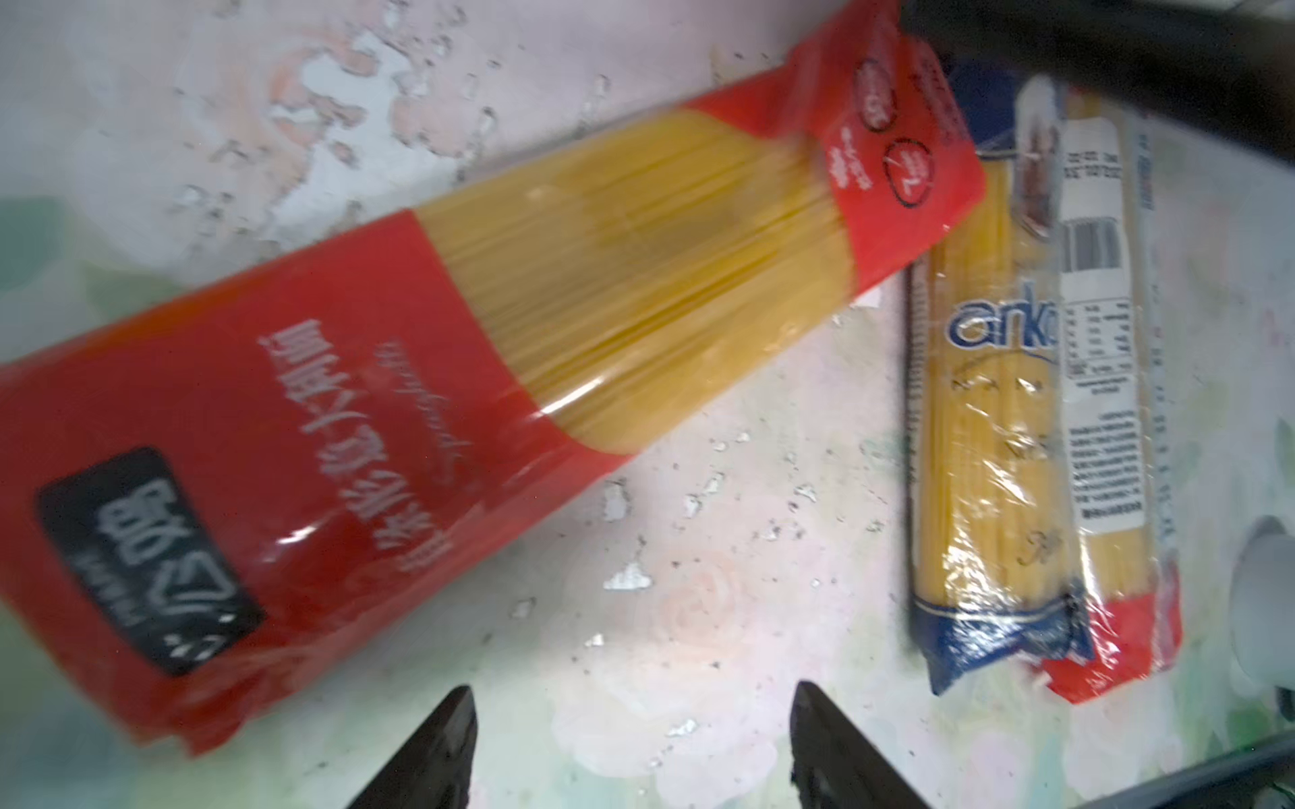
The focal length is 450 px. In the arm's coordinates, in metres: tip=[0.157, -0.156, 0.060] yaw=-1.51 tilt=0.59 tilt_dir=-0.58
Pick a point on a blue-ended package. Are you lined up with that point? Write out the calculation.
Blue-ended package: pixel (995, 551)
Going straight down, the gripper lands at: (572, 603)
Error right in the image ~ 0.154 m
Error up in the image ~ 0.008 m
Image right, in the arm's axes = (cos(yaw), sin(yaw)) = (cos(-1.51), sin(-1.51)) = (0.061, -0.998)
Image up, in the arm's axes = (-sin(yaw), cos(yaw)) = (0.998, 0.061)
Move = error right * image right + error up * image up = 0.154 * (0.061, -0.998) + 0.008 * (0.998, 0.061) = (0.017, -0.153) m
New position = tip + move = (0.157, -0.156) + (0.017, -0.153) = (0.174, -0.309) m
Length of the move = sqrt(0.017**2 + (-0.153)**2) = 0.154 m
Lined up (within 0.02 m)? 0.154 >= 0.02, so no
